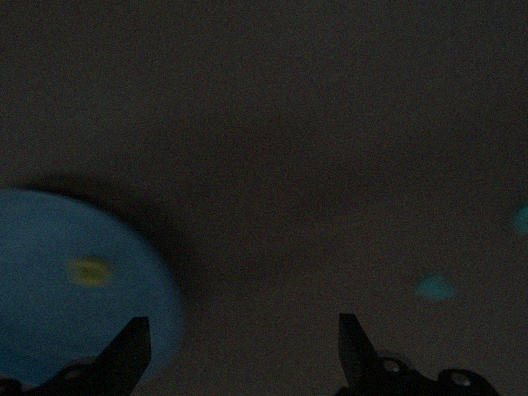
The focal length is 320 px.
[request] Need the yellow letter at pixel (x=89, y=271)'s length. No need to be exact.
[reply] 0.04 m
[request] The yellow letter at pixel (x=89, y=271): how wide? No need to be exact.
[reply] 0.03 m
